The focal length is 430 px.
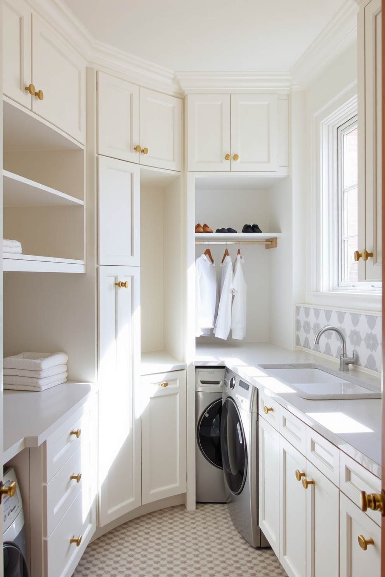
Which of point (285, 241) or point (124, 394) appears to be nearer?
point (124, 394)

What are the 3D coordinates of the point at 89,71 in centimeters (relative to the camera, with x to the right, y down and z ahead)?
(-57, -120, 237)

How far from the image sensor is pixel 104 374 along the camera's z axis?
2.40 metres

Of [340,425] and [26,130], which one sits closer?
[340,425]

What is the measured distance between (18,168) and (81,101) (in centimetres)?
50

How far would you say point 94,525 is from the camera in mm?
2240

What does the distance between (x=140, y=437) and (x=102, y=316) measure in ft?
2.62

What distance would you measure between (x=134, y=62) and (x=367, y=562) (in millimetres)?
2569

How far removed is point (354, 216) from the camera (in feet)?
8.38

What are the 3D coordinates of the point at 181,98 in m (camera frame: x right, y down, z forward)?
(-0.07, -1.24, 2.79)

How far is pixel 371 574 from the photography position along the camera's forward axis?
3.78ft

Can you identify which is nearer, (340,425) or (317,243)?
(340,425)

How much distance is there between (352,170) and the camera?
2.54 metres

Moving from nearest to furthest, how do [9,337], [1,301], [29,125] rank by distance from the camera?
[1,301] < [29,125] < [9,337]

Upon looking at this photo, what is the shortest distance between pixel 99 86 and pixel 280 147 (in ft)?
3.92

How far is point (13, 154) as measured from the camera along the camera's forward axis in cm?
236

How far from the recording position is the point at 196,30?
222 centimetres

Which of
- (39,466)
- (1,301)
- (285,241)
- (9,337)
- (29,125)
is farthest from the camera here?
(285,241)

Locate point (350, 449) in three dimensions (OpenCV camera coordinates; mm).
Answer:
(457, 465, 1241)

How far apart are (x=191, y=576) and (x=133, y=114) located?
250 cm

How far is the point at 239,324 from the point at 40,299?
4.44 ft

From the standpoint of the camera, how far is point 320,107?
8.66 ft

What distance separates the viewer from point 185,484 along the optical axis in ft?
9.04
